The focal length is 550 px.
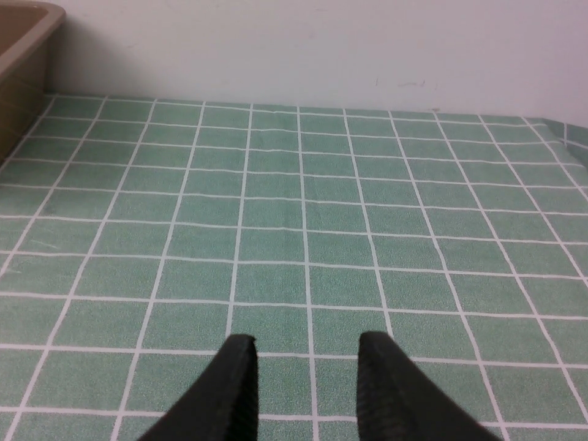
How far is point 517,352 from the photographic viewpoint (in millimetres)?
328

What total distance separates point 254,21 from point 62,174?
23.2 cm

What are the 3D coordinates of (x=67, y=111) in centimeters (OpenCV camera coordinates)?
(-21.8, -10.5, 53.8)

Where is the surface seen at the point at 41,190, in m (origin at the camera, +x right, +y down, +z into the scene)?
(-0.193, -0.023, 0.427)

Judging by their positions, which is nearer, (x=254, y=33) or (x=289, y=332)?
(x=289, y=332)

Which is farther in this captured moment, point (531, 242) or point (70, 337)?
point (531, 242)

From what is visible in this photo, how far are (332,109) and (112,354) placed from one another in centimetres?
37.5

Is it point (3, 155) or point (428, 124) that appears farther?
point (428, 124)

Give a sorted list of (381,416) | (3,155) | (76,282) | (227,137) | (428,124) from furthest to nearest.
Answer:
(428,124)
(227,137)
(3,155)
(76,282)
(381,416)

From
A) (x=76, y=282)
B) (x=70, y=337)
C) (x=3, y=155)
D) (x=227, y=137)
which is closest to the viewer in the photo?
(x=70, y=337)

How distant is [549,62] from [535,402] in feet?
1.311

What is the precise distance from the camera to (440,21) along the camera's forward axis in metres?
0.546

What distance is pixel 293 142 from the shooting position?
20.64 inches

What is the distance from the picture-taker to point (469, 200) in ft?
1.519

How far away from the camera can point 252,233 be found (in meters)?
0.403

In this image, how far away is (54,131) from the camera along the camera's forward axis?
503 millimetres

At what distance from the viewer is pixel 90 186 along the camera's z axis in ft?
1.428

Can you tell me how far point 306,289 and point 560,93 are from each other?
1.326ft

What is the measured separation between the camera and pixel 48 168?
1.485ft

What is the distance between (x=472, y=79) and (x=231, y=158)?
10.76 inches

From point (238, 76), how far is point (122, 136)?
0.453 feet

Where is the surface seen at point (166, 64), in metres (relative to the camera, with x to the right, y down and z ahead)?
(-0.127, -0.157, 0.560)

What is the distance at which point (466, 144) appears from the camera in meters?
0.548
